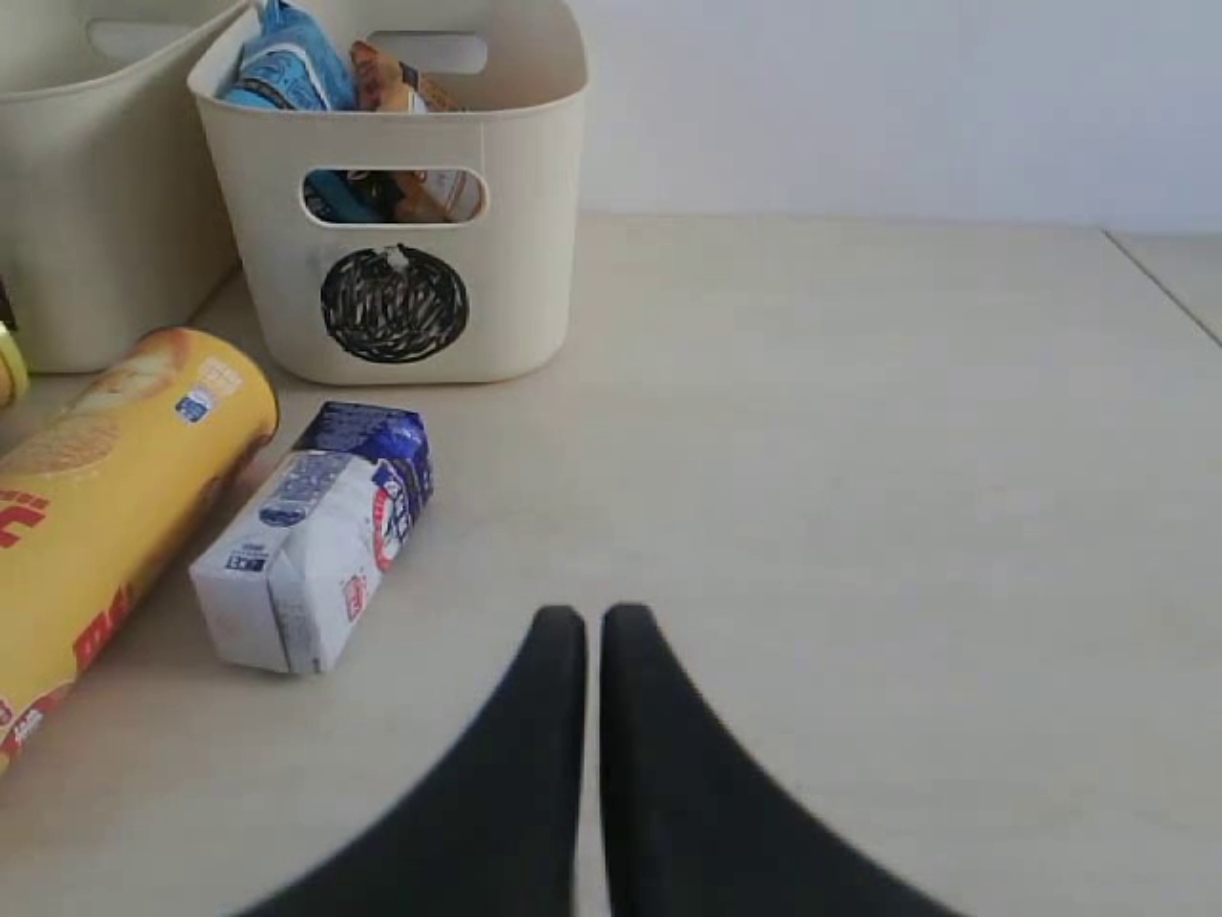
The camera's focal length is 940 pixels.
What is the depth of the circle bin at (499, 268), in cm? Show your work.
Physical size: about 15.8 cm
Opposite edges: (224, 192), (577, 192)
Apparent size = 577 - 224 = 353 px
Depth = focal length * physical size / apparent size = 940 * 15.8 / 353 = 42.1 cm
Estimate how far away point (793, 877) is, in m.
0.06
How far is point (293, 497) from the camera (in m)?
0.34
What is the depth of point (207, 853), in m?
0.28
